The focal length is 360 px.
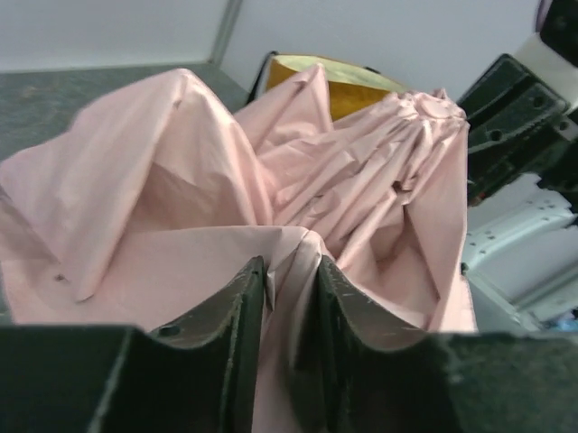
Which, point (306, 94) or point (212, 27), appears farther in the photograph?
point (212, 27)

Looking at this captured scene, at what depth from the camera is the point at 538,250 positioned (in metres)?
0.758

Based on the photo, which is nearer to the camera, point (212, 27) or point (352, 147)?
point (352, 147)

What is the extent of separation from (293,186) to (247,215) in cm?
3.6

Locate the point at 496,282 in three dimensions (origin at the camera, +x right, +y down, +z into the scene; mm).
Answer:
(478, 155, 832)

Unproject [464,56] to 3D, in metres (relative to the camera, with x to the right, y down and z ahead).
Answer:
(0.340, -0.323, 0.701)

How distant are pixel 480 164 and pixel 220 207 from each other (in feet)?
0.614

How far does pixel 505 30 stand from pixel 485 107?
552mm

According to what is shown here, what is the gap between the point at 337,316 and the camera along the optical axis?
0.285ft

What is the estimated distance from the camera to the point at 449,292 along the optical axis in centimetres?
17.9

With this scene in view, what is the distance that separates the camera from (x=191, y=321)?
0.264 feet

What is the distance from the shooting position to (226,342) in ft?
0.218

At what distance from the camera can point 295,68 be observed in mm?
661

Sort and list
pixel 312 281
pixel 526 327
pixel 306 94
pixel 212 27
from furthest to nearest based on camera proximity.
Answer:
pixel 212 27
pixel 526 327
pixel 306 94
pixel 312 281

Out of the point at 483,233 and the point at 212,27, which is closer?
the point at 483,233

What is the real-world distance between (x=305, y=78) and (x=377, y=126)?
0.062 metres

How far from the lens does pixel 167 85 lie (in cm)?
19.0

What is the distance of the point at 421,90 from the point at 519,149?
0.570m

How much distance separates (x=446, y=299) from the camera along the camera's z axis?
6.99 inches

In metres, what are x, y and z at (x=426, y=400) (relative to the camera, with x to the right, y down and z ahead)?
(0.014, 0.019, 0.037)

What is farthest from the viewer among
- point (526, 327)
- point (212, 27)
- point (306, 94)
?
point (212, 27)

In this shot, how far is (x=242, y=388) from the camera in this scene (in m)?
0.084

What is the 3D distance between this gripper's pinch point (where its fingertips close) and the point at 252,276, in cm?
3.5

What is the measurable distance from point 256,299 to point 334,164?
107 mm

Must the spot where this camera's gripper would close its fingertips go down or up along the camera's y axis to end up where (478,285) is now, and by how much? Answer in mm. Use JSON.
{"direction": "down", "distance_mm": 140}

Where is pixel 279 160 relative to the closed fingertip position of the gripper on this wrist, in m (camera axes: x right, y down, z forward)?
(-0.007, -0.054, 0.062)

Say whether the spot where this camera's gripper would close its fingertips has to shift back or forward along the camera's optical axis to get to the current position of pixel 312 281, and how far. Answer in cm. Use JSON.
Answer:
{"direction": "back", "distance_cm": 1.8}
